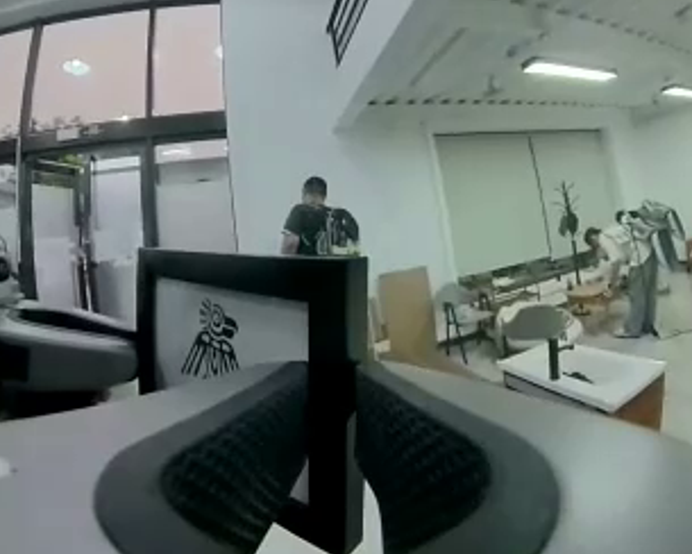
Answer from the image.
Relative to the camera, pixel (522, 223) sits at a depth of four hundred fifty-four centimetres.
Pixel (432, 287) sits four hundred eight centimetres from the camera.
Of pixel (541, 1) and pixel (588, 200), nearest the camera position is pixel (541, 1).
